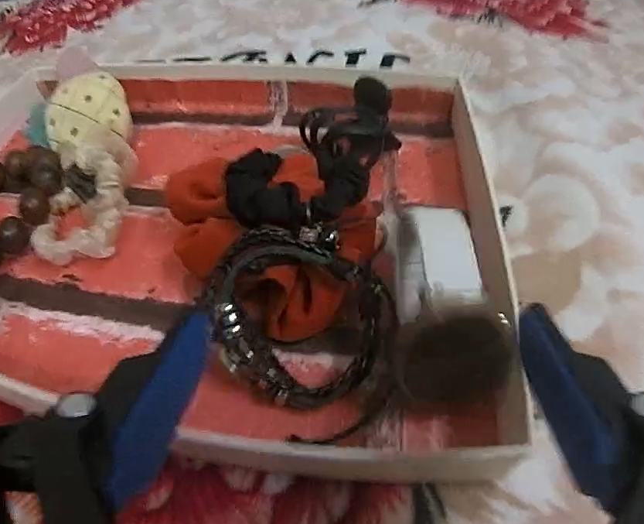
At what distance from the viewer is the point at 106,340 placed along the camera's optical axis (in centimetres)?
19.6

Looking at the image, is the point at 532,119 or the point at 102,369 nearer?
the point at 102,369

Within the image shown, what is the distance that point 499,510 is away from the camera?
0.489 feet

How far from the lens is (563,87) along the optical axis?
31.7 cm

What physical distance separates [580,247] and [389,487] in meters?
0.151

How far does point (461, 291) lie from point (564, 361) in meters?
0.075

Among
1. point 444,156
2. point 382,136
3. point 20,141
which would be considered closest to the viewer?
point 382,136

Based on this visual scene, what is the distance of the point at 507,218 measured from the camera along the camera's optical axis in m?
0.241

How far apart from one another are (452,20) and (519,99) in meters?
0.152

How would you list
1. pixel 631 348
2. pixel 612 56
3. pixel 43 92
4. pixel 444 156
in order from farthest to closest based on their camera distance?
pixel 612 56
pixel 43 92
pixel 444 156
pixel 631 348

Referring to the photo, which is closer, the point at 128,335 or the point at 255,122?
the point at 128,335

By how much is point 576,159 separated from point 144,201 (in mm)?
257

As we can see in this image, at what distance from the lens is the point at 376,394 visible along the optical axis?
0.179 meters

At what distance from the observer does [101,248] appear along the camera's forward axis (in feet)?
0.700

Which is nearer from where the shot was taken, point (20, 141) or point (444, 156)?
point (444, 156)

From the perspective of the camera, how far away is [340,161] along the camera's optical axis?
0.205 m

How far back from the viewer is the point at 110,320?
203 millimetres

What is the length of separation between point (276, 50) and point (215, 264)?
10.22 inches

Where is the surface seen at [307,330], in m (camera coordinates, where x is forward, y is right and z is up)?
(0.190, -0.006, -0.027)

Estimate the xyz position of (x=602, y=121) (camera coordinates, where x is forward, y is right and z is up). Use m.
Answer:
(0.287, 0.201, 0.094)

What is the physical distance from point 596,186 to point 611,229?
0.116 ft

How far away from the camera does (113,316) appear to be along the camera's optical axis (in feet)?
0.669

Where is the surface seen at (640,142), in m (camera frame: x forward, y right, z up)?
(0.272, 0.223, 0.075)
